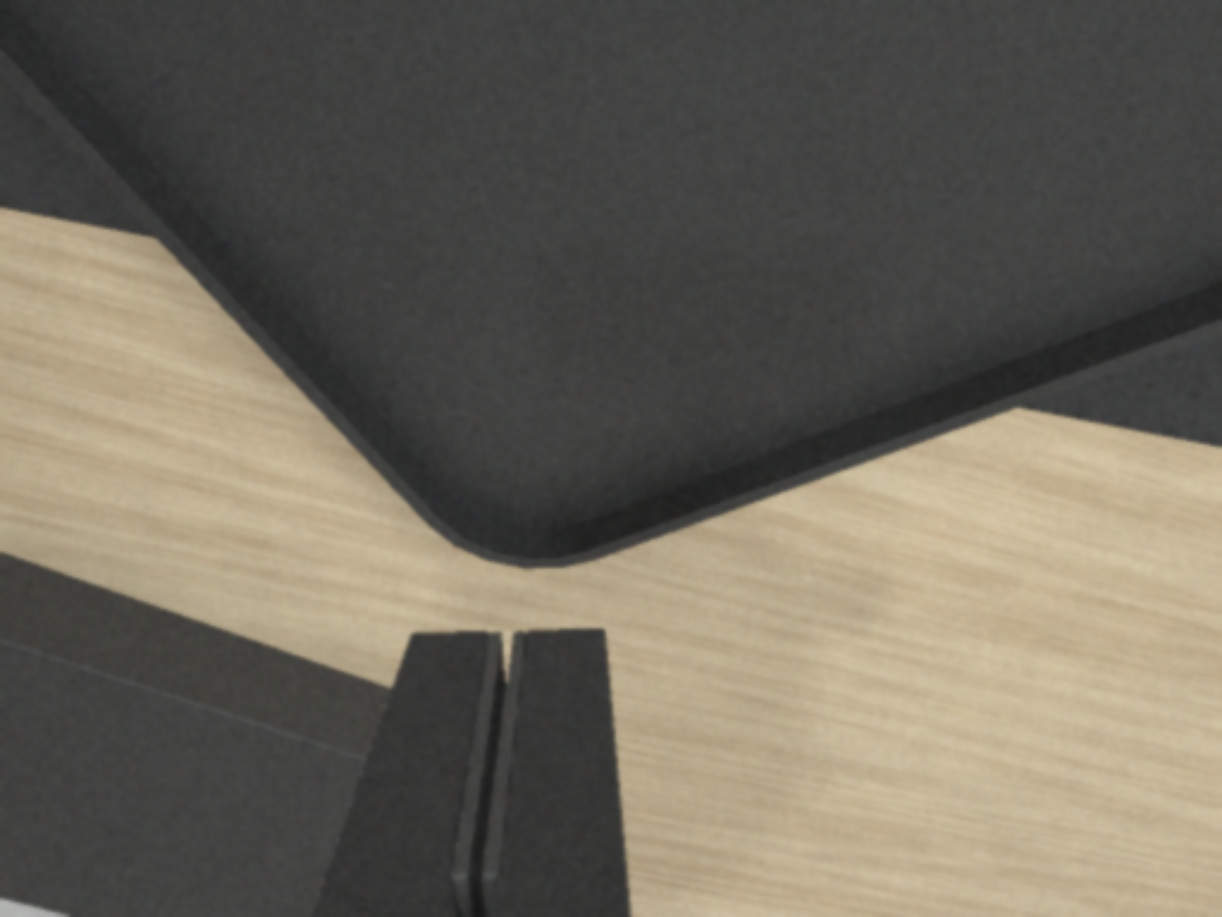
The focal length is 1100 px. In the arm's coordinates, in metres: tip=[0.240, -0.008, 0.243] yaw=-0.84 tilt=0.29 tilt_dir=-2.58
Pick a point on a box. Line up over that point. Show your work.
Box: pixel (165, 758)
Where the gripper would land: (599, 14)
Offset right in the picture ≈ -0.157 m
Offset up in the picture ≈ -0.244 m
Picture right, in the arm's axes = (cos(yaw), sin(yaw)) = (cos(-0.84), sin(-0.84)) = (0.667, -0.745)
Picture up, in the arm's axes = (-sin(yaw), cos(yaw)) = (0.745, 0.667)
Move = offset right * picture right + offset up * picture up = -0.157 * (0.667, -0.745) + (-0.244) * (0.745, 0.667) = (-0.286, -0.046) m
Target = tip + move = (0.240, -0.008) + (-0.286, -0.046) = (-0.046, -0.054) m
Length of the move = sqrt((-0.286)^2 + (-0.046)^2) = 0.290 m
Lined up before moving (within 0.02 m)? 0.290 >= 0.02, so no
